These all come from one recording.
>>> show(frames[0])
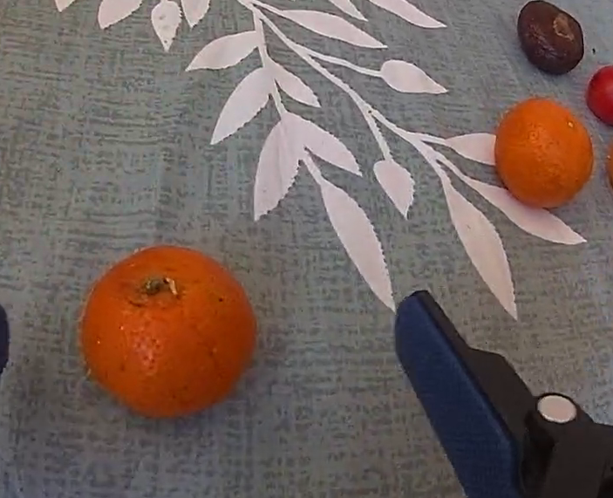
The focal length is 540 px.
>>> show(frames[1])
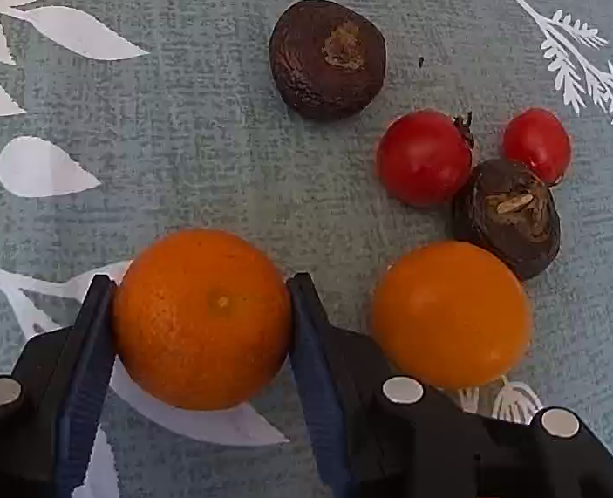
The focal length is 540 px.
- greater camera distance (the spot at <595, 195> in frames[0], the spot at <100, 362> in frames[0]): the spot at <595, 195> in frames[0]
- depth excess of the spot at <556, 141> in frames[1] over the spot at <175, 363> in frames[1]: 72 millimetres
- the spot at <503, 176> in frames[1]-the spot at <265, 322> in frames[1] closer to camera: the spot at <265, 322> in frames[1]
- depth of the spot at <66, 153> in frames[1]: 133 millimetres
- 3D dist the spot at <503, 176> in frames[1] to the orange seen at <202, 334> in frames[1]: 105 millimetres
